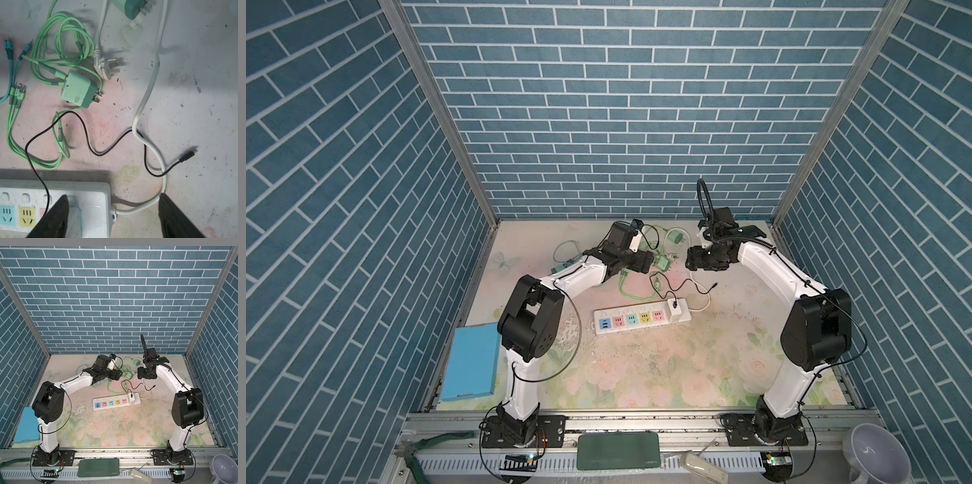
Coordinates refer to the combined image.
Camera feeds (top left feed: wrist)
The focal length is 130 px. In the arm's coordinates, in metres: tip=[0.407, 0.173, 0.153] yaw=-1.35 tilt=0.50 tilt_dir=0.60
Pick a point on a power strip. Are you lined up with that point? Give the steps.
Power strip: pixel (10, 187)
Going straight down, the gripper lands at: (126, 155)
Offset right in the picture ≈ -0.203 m
Offset up in the picture ≈ -0.055 m
Picture right, in the arm's axes = (cos(yaw), sin(yaw)) = (cos(-1.35), sin(-1.35)) = (0.219, -0.976)
Picture up, in the arm's axes = (-sin(yaw), cos(yaw)) = (0.976, 0.219)
Move = offset right * picture right + offset up * picture up = -0.203 * (0.219, -0.976) + (-0.055) * (0.976, 0.219) = (-0.098, 0.186) m
Goal = tip + move = (0.407, 0.173) + (-0.098, 0.186) = (0.309, 0.359) m
Distance to move = sqrt((-0.098)^2 + 0.186^2) = 0.210 m
Lined up (within 0.02 m)? 0.210 >= 0.02, so no
